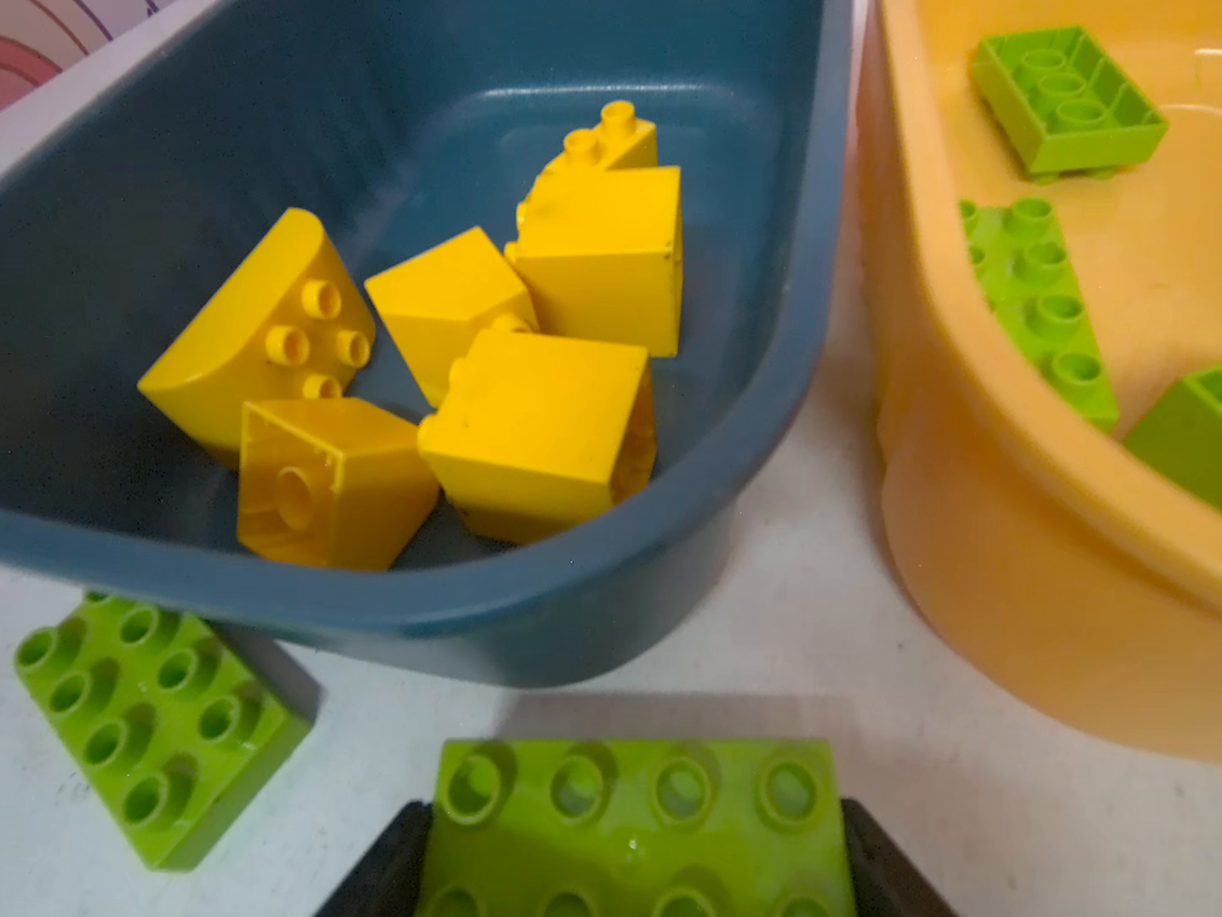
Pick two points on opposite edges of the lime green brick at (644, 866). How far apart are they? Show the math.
Actual size ~ 6.0 cm
Opposite edges: (425, 856), (851, 876)
Size in pixels = sqrt((851 - 425)**2 + (876 - 856)**2) = 426 px
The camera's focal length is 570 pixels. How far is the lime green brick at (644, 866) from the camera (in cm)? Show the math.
Depth = focal length * actual size / size in pixels = 570 * 6.0 / 426 = 8.0 cm
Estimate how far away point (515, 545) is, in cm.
13.4
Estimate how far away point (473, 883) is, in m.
0.080
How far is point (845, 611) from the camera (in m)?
0.118
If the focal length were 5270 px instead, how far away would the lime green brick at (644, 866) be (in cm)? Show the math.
Depth = focal length * actual size / size in pixels = 5270 * 6.0 / 426 = 74.2 cm
